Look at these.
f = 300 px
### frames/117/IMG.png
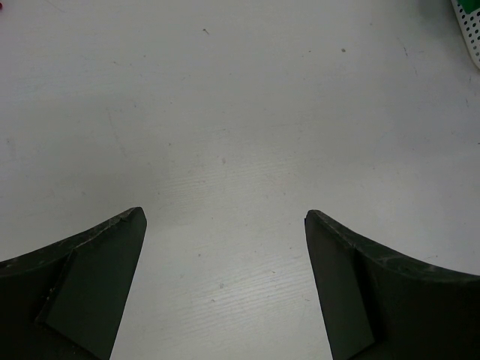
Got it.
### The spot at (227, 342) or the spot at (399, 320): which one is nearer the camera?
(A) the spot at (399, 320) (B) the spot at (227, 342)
(A) the spot at (399, 320)

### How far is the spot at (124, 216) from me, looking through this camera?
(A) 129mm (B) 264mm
(A) 129mm

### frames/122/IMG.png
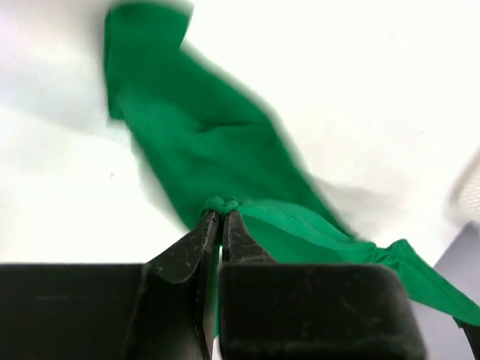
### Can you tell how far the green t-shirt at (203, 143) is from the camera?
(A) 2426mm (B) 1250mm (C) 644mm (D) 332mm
(D) 332mm

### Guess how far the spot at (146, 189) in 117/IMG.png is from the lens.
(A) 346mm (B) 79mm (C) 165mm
(A) 346mm

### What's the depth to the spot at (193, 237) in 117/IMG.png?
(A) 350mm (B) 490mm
(A) 350mm

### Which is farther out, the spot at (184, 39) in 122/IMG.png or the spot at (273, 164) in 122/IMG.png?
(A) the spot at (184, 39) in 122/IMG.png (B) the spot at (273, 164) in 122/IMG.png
(B) the spot at (273, 164) in 122/IMG.png

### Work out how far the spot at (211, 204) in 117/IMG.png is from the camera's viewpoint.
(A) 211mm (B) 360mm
(B) 360mm

